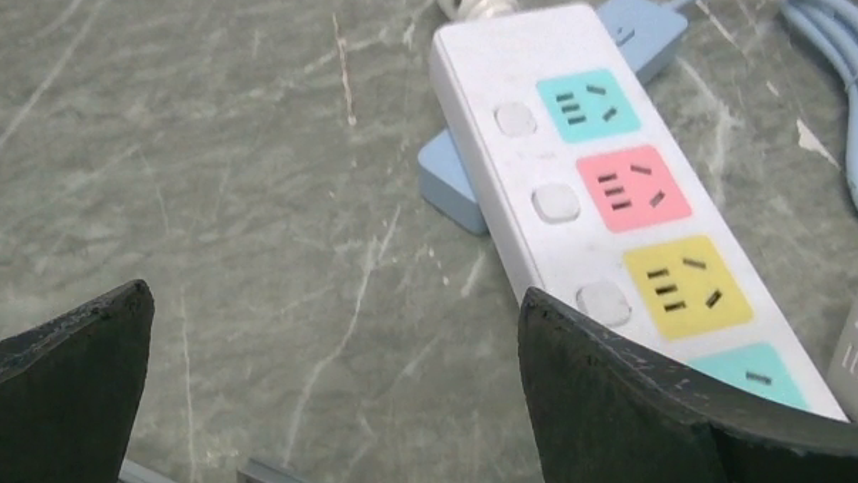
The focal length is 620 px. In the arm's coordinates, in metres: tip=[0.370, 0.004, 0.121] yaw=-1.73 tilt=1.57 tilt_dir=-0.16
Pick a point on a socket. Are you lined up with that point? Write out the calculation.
Socket: at (635, 191)
Going straight down, the gripper lands at: (370, 450)
Gap right in the picture ≈ 0.104 m
Gap up in the picture ≈ 0.075 m
Picture right, in the arm's axes = (cos(yaw), sin(yaw)) = (cos(-1.73), sin(-1.73)) = (-0.159, -0.987)
Picture up, in the arm's axes = (-sin(yaw), cos(yaw)) = (0.987, -0.159)
Move = gap right · picture right + gap up · picture up = 0.104 · (-0.159, -0.987) + 0.075 · (0.987, -0.159) = (0.057, -0.115) m
Target = tip + move = (0.370, 0.004) + (0.057, -0.115) = (0.427, -0.111) m
Distance to move = √(0.057² + (-0.115)²) = 0.128 m
Lined up (within 0.02 m)? 0.128 ≥ 0.02, so no
